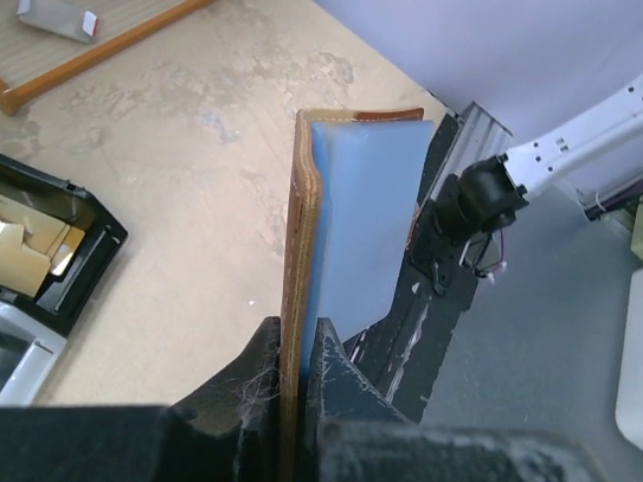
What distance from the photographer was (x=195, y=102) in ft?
2.032

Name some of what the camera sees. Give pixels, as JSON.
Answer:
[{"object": "holder", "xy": [296, 258]}]

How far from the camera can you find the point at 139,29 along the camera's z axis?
0.608m

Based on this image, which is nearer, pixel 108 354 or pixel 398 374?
pixel 108 354

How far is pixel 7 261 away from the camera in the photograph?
1.412ft

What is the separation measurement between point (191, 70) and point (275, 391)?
632 mm

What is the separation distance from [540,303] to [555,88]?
36.3cm

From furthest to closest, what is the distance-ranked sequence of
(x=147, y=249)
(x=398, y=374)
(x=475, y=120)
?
(x=475, y=120) → (x=398, y=374) → (x=147, y=249)

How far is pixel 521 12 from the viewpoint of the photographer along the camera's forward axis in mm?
710

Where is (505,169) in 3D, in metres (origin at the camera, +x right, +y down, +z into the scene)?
(0.226, -0.087, 0.564)

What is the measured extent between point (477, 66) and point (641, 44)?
239 mm

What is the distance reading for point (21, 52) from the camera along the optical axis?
548mm

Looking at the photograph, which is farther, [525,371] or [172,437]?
[525,371]

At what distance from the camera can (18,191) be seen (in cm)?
44.0

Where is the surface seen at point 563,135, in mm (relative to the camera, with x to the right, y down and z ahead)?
(276, -120, 520)

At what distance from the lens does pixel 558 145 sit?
1.718 ft

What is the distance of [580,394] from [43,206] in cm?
73.9

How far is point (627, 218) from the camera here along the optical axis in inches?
35.55
